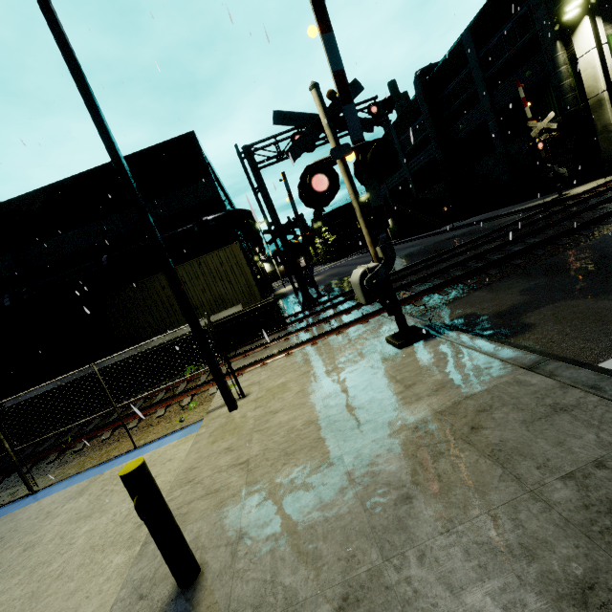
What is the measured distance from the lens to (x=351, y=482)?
10.3 ft

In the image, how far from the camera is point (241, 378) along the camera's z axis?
848cm

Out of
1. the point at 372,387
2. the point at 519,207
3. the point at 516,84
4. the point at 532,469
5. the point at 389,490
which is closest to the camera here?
the point at 532,469

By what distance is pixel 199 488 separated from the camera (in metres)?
4.13

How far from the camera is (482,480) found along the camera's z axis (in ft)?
8.46

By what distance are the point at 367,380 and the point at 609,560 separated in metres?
3.57

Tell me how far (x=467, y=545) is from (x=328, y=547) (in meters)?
1.08

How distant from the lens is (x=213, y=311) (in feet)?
41.8

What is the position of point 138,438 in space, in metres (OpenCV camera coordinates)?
(-4.12, 3.25, 7.52)

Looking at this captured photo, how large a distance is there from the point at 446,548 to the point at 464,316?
5727 mm

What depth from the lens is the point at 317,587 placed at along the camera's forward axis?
227 cm

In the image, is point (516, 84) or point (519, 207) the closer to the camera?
point (516, 84)

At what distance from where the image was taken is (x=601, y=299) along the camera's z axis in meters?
5.29

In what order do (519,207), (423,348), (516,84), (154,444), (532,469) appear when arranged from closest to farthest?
(532,469) < (423,348) < (154,444) < (516,84) < (519,207)

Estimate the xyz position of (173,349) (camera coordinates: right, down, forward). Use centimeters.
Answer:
(-547, 180, 1265)

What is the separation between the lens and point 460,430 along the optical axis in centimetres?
324

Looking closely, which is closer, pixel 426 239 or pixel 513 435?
pixel 513 435

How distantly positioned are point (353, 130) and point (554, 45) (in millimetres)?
22968

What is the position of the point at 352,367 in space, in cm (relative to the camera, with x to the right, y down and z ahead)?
(92, 122, 606)

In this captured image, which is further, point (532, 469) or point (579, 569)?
point (532, 469)

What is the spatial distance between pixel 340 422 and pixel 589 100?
88.2 ft

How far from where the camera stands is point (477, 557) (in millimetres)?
2051

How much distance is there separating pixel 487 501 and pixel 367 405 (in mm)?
2126
